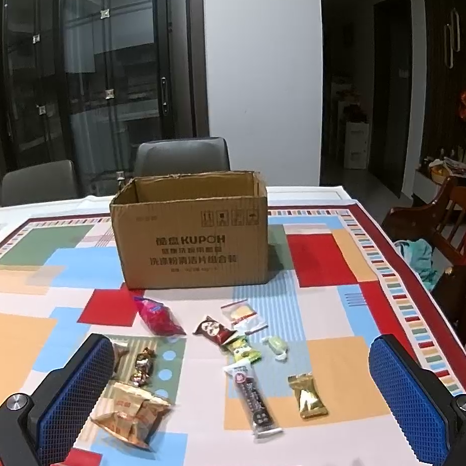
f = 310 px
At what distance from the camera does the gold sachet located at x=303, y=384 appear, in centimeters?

32.4

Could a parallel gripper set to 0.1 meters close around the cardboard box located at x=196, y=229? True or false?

false

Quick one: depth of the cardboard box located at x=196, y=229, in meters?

0.445

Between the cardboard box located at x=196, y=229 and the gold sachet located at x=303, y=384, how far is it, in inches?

10.1

